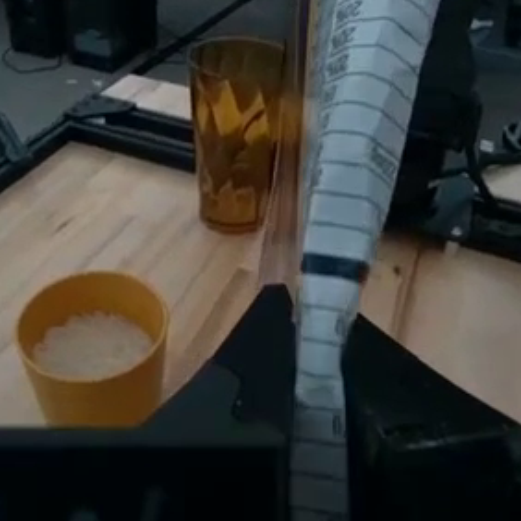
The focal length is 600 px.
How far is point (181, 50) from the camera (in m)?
2.970
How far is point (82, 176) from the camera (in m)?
0.611
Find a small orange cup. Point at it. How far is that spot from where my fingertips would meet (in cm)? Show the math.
Where the fingertips would meet: at (303, 318), depth ≈ 11.0 cm
Small orange cup: at (115, 401), depth ≈ 30.0 cm
Forward = object depth − fingertip depth = 30.0 − 11.0 = 19.0 cm
Right of the fingertips ≈ -7.6 cm
Down from the fingertips ≈ 7.5 cm
Straight-line distance = √(forward² + right² + down²) = √(19.0² + (-7.6)² + 7.5²) = 21.8 cm
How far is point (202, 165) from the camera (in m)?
0.531
